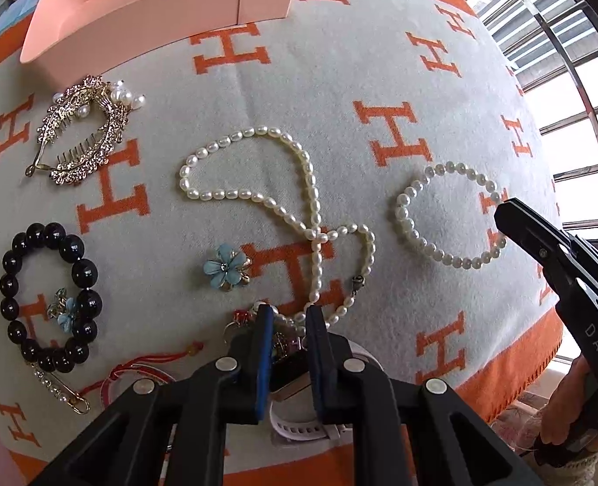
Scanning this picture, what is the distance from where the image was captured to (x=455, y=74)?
0.187 metres

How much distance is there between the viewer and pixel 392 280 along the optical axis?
15.2 cm

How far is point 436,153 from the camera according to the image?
16.8 cm

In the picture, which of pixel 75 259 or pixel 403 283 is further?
pixel 403 283

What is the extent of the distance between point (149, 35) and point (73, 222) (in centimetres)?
12.9

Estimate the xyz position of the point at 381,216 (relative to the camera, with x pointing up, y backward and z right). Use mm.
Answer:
(15, -153, 49)

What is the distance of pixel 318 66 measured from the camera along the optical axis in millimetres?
154

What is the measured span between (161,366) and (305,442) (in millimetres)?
93

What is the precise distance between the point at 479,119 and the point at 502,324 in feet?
0.599

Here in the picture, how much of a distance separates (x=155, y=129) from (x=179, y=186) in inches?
1.57

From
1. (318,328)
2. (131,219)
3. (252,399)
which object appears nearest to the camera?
(252,399)

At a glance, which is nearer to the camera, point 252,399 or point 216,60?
point 252,399

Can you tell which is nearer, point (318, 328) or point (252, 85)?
point (318, 328)

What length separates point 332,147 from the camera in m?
0.150

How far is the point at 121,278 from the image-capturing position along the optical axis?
0.390 ft

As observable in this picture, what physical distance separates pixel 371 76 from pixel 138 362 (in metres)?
0.237

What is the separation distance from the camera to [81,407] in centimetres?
10.0

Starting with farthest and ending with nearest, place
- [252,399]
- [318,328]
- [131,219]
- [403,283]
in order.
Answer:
[403,283], [131,219], [318,328], [252,399]

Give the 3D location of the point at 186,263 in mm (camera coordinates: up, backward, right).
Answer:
(-11, -128, -57)

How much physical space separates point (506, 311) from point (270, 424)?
208 millimetres

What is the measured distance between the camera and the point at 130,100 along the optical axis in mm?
121

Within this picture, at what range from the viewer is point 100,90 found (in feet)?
0.362

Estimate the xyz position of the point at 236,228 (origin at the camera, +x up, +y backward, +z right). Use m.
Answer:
(0.007, -0.135, -0.032)
